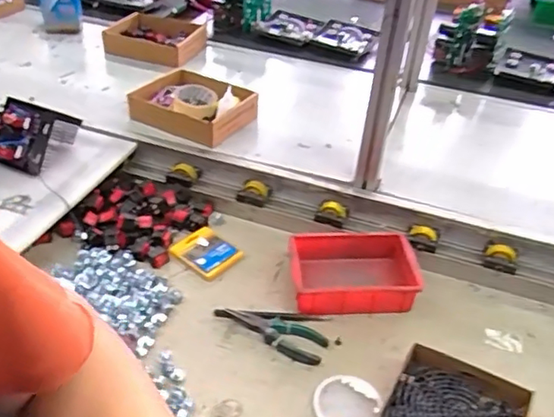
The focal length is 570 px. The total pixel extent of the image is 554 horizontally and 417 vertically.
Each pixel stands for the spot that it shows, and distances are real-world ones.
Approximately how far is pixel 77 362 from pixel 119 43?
124.1 cm

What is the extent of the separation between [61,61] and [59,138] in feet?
1.334

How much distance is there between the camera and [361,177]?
1.057 meters

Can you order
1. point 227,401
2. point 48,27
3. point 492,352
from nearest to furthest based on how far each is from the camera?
point 227,401, point 492,352, point 48,27

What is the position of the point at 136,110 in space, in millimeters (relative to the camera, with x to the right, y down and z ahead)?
(-281, -196, 1150)

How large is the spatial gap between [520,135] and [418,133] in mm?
232

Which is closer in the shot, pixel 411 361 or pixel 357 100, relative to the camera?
pixel 411 361

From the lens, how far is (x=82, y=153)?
1.089 metres

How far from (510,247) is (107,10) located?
1.286 metres

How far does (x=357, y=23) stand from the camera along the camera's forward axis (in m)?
1.536

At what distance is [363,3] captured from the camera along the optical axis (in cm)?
192.3

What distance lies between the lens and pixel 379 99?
3.114 feet

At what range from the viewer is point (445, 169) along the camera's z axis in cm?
139.5

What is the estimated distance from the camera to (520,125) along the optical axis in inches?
52.60

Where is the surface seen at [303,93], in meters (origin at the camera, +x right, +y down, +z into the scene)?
(0.062, -0.273, 1.372)

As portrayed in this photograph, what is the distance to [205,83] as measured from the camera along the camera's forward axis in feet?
4.020

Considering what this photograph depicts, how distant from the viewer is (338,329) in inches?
34.22

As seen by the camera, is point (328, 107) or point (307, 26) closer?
point (328, 107)

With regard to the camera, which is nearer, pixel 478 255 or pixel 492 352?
pixel 492 352

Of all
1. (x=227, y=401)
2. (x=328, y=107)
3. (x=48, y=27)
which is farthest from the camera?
(x=48, y=27)

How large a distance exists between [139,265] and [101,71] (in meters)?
0.680

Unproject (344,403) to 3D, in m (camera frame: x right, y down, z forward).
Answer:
(0.089, 0.260, 0.762)

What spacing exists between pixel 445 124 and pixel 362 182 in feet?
1.384
